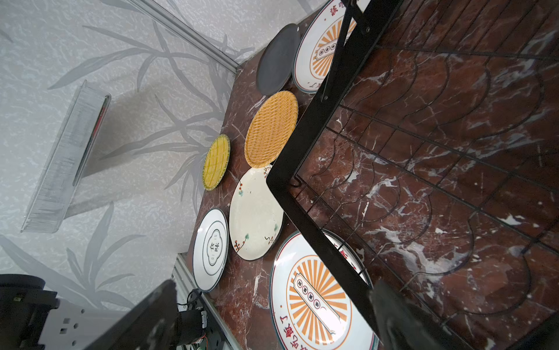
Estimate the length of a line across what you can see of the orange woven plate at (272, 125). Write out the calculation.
Real span ≈ 17.8 cm
Opposite edges: (250, 164), (291, 92)
Apparent span = √((291 - 250)² + (164 - 92)²) = 83 px
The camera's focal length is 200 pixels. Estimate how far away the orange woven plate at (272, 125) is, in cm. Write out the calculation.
Depth = focal length · real span / apparent span = 200 · 17.8 / 83 = 42.9 cm
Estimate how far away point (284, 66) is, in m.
0.493
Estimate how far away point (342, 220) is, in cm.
26.6
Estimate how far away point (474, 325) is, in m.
0.175
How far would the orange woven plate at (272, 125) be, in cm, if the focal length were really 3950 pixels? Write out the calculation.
Depth = focal length · real span / apparent span = 3950 · 17.8 / 83 = 847.1 cm
